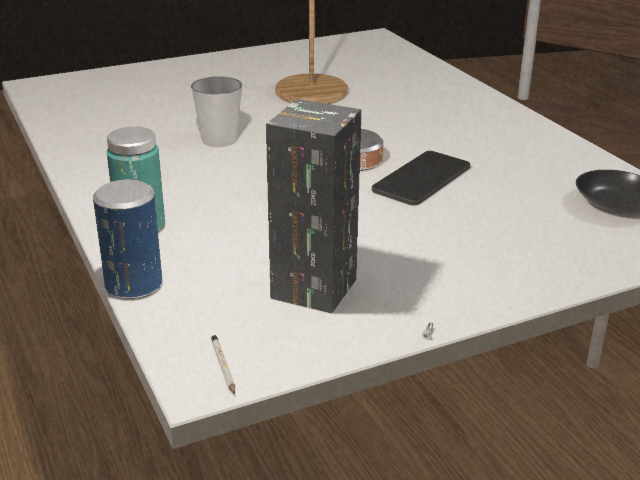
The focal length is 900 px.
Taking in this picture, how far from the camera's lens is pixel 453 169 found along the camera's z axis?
50.97 inches

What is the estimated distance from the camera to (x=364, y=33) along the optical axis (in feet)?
6.177

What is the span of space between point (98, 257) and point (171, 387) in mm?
275

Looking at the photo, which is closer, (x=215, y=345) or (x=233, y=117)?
(x=215, y=345)

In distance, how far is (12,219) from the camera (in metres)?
2.696

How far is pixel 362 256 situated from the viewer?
1099 mm

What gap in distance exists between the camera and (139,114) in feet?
4.886

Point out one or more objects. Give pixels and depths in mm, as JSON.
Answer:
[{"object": "can", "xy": [128, 238], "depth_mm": 971}, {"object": "pen", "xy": [223, 363], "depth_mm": 903}]

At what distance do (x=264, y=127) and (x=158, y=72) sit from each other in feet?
1.092

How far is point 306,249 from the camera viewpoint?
0.964 meters

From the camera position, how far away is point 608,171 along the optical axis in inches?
49.57

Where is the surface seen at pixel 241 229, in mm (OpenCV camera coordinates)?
(-101, -14, 1155)

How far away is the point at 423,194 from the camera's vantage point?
1.226m

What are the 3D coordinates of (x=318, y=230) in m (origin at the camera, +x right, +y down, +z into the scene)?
(-0.002, -0.010, 0.946)

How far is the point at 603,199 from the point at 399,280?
1.169 ft

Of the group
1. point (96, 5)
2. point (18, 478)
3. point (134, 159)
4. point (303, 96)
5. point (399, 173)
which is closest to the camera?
point (134, 159)

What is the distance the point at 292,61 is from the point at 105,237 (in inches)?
33.17

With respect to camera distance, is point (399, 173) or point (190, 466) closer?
point (399, 173)
